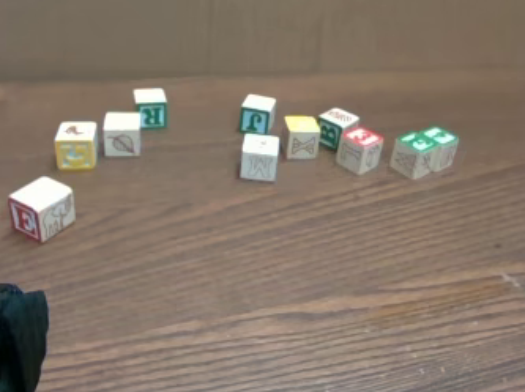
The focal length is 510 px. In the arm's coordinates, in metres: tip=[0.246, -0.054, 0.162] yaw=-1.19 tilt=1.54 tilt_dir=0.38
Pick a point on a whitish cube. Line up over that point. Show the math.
Whitish cube: at (262, 147)
Spot straight below the gripper: below the picture
Offset right in the picture ~ 0.002 m
Offset up in the picture ~ 0.313 m
Picture right, in the arm's axes = (cos(yaw), sin(yaw)) = (cos(-1.19), sin(-1.19)) = (0.372, -0.928)
Picture up, in the arm's axes = (-sin(yaw), cos(yaw)) = (0.928, 0.372)
Move = offset right * picture right + offset up * picture up = 0.002 * (0.372, -0.928) + 0.313 * (0.928, 0.372) = (0.291, 0.115) m
Target = tip + move = (0.246, -0.054) + (0.291, 0.115) = (0.537, 0.061) m
Length of the move = sqrt(0.291**2 + 0.115**2) = 0.313 m
Already lined up (within 0.02 m)? 0.313 >= 0.02, so no
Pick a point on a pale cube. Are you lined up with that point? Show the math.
Pale cube: at (41, 203)
Spot straight below the gripper: below the picture
Offset right in the picture ~ -0.143 m
Offset up in the picture ~ 0.209 m
Picture right, in the arm's axes = (cos(yaw), sin(yaw)) = (cos(-1.19), sin(-1.19)) = (0.372, -0.928)
Picture up, in the arm's axes = (-sin(yaw), cos(yaw)) = (0.928, 0.372)
Move = offset right * picture right + offset up * picture up = -0.143 * (0.372, -0.928) + 0.209 * (0.928, 0.372) = (0.141, 0.210) m
Target = tip + move = (0.246, -0.054) + (0.141, 0.210) = (0.387, 0.156) m
Length of the move = sqrt(0.141**2 + 0.210**2) = 0.253 m
Lined up (within 0.02 m)? 0.253 >= 0.02, so no
